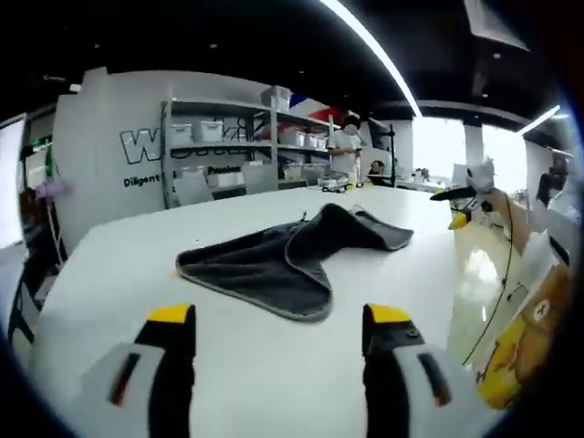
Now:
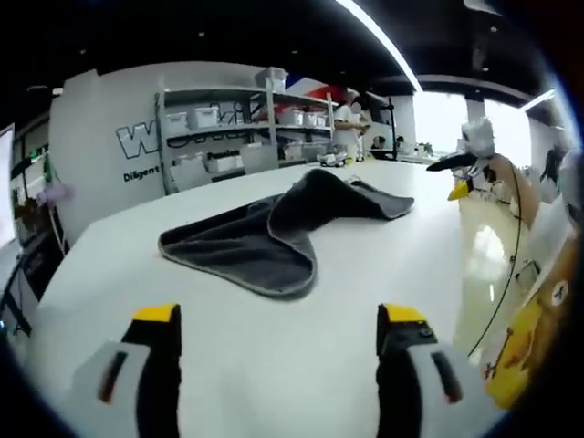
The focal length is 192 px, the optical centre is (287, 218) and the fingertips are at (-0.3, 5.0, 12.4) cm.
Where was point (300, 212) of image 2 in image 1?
[315, 243]
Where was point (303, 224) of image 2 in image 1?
[316, 253]
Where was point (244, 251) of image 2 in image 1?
[265, 278]
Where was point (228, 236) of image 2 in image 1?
[247, 262]
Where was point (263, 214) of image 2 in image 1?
[279, 243]
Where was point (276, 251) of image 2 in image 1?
[295, 279]
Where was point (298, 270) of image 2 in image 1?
[317, 297]
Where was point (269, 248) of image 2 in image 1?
[289, 276]
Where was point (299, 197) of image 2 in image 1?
[315, 230]
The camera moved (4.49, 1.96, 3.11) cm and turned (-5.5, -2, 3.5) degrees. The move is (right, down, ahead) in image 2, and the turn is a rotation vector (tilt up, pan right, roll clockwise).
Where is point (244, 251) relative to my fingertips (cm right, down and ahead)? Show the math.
Same point in image 1: (265, 278)
Lens distortion: small
Corrected for the turn = (265, 278) rotated by (5.5, 2, -3.5) degrees = (275, 259)
Parallax in x = 275 - 244 = 31 px
Pixels from centre = 275 - 287 = -12 px
Depth = (focal length × move right - pixels from centre × move ahead) / parallax = (192 × 4.49 - (-12) × 3.11) / 31 = (862.08 - (-37.32)) / 31 = 899.4 / 31 = 29.0 cm
Right of the camera ≈ -6.7 cm
Down from the camera ≈ 5.0 cm
Offset = (right, down, depth) - fingertips = (-6.7, 5.0, 29.0) - (-0.3, 5.0, 12.4) = (-6.4, 0.0, 16.6) cm
Between the fingers? no
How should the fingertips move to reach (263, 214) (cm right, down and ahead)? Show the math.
Same point in image 1: (279, 243)
Lens distortion: small
Corrected for the turn = (279, 243) rotated by (5.5, 2, -3.5) degrees = (287, 225)
Parallax in x = 287 - 263 = 24 px
Pixels from centre = 287 - 287 = 0 px
Depth = (focal length × move right - pixels from centre × move ahead) / parallax = (192 × 4.49 - 0 × 3.11) / 24 = (862.08 - 0) / 24 = 862.08 / 24 = 35.9 cm
Right of the camera = (x - centre x) × depth / focal length = (263 - 287) × 35.9 / 192 = -4.5 cm
Down from the camera = (y - centre y) × depth / focal length = (214 - 218) × 35.9 / 192 = -0.7 cm
Offset = (right, down, depth) - fingertips = (-4.5, -0.7, 35.9) - (-0.3, 5.0, 12.4) = (-4.2, -5.7, 23.5) cm
Between the fingers? no
